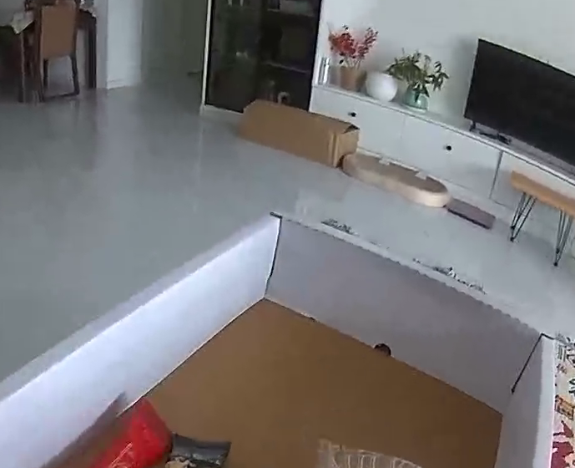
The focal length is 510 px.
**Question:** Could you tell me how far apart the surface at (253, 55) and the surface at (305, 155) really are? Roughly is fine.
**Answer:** About 0.9m apart.

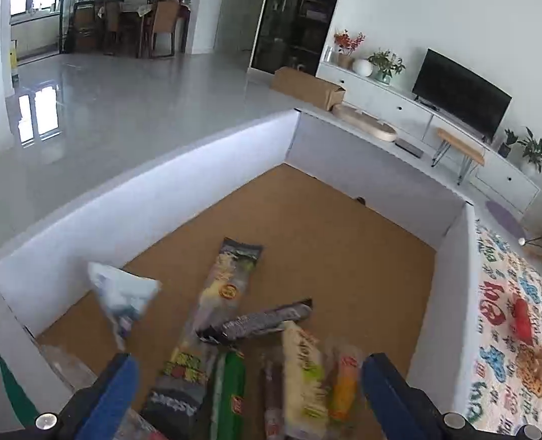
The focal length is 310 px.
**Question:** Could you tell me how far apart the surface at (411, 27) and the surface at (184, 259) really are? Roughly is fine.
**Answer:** About 3.1m apart.

